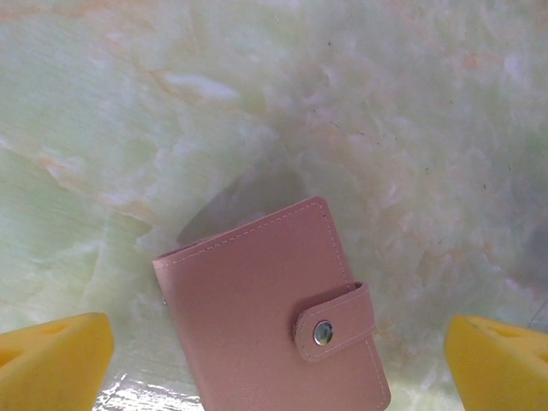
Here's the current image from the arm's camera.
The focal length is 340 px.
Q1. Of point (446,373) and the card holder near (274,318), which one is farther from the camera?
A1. point (446,373)

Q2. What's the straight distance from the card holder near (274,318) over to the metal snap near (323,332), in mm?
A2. 22 mm

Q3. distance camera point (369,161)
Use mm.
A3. 177 mm

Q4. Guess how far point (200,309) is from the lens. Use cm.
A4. 12.3 cm

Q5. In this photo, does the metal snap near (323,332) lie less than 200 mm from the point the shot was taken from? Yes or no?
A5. yes

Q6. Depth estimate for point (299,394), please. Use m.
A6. 0.137 m

